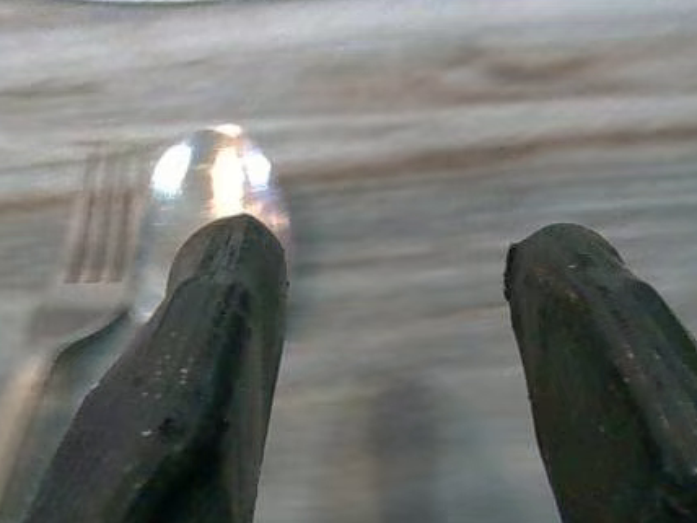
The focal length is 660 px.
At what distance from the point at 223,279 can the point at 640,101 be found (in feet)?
0.65

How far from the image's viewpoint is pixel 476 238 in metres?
0.18

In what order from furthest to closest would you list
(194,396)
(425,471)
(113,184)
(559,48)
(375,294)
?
(559,48), (113,184), (375,294), (425,471), (194,396)

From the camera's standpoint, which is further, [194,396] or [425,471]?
[425,471]

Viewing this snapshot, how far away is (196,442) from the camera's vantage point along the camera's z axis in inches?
2.34

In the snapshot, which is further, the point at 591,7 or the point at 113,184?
the point at 591,7

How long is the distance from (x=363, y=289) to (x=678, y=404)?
0.369 feet

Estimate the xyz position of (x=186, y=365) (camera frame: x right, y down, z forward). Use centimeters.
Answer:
(-1.6, 1.0, 6.5)

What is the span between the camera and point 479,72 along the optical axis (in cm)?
24.4

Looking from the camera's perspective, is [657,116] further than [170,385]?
Yes

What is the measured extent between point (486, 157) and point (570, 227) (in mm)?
120

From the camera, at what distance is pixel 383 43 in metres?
0.26

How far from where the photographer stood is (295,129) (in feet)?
0.74

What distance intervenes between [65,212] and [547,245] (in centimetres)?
15.7

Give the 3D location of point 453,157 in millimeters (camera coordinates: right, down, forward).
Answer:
(34, -34, 213)

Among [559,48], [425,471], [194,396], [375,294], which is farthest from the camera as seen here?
[559,48]

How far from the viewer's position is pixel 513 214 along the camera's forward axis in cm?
19.2

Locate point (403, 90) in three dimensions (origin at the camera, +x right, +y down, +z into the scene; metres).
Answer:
(0.020, -0.063, 0.239)

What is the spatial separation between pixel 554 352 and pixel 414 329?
75 millimetres

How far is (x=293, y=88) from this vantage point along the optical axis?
244mm

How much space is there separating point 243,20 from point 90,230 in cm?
13.6

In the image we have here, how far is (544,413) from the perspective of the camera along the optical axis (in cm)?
9.2

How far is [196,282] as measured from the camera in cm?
7.8
